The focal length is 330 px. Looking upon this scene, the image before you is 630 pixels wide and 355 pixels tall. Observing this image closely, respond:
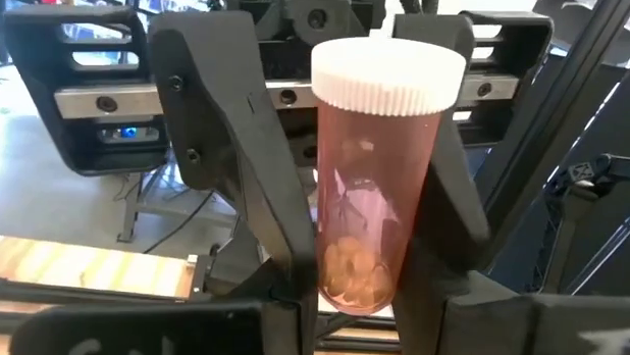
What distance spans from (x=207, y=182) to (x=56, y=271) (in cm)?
60.6

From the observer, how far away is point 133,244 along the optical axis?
70.72 inches

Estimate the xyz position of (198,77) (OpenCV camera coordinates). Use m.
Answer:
(-0.030, -0.026, 0.085)

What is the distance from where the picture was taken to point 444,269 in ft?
0.23

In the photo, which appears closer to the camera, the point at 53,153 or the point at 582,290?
the point at 582,290

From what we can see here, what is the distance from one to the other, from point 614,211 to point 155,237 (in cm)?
257.2

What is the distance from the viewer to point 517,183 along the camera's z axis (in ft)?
1.57

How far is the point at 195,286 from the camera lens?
0.58 meters

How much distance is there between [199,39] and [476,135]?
0.12m

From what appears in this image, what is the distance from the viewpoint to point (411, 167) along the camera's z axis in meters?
0.07

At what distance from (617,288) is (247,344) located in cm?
245.4

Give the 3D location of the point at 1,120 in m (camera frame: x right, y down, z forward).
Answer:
(-2.417, -0.436, 2.543)

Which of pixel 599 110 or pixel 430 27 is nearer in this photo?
pixel 430 27

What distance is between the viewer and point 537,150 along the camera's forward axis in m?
0.46

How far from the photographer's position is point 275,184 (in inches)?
2.69

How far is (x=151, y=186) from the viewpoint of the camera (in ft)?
6.82

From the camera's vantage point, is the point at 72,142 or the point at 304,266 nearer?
the point at 304,266

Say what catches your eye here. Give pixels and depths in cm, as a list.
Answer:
- pink white-capped bottle (375, 187): 6.6 cm
